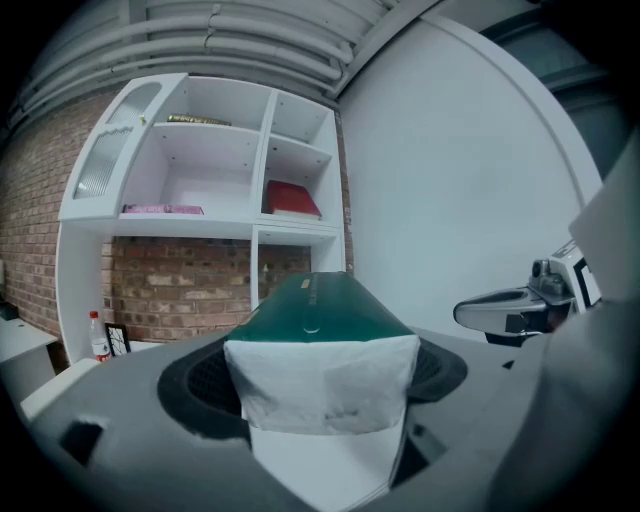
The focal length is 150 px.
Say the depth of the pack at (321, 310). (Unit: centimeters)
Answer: Approximately 7.3 cm
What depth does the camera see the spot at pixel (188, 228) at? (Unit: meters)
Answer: Approximately 0.372 m
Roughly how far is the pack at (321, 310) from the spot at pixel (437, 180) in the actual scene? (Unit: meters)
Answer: Approximately 0.750 m
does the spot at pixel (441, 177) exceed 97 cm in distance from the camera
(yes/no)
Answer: No
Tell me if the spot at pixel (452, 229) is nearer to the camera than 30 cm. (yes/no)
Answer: No
